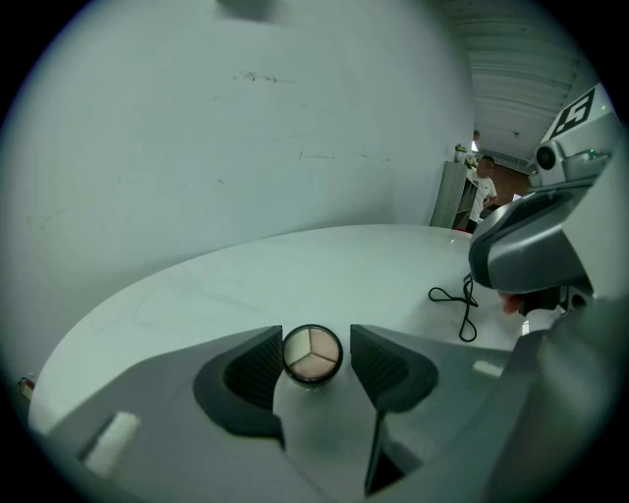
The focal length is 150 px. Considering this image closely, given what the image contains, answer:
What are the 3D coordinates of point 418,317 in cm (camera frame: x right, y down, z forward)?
(11.7, 7.5, 14.4)

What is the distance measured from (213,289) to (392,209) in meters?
0.564

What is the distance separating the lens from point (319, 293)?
0.180m

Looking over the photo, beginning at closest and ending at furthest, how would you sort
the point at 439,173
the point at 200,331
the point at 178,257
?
the point at 200,331
the point at 178,257
the point at 439,173

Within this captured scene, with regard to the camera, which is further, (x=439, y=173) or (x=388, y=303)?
(x=439, y=173)

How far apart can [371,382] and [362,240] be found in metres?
0.273

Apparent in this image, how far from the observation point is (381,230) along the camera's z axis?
363 mm

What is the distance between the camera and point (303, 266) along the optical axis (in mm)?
226

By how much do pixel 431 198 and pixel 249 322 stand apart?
942mm

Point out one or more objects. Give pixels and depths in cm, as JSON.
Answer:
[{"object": "round compact", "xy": [313, 353], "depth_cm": 10.3}]

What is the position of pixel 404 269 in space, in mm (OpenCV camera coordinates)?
(144, 27, 222)

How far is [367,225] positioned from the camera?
390 mm

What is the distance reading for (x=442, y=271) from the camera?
21.6 centimetres

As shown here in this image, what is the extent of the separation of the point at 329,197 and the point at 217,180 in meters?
0.236

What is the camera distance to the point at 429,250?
0.280m

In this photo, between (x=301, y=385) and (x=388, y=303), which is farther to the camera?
(x=388, y=303)

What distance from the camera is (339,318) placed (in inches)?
5.85

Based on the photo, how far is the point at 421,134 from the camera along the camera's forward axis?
40.5cm
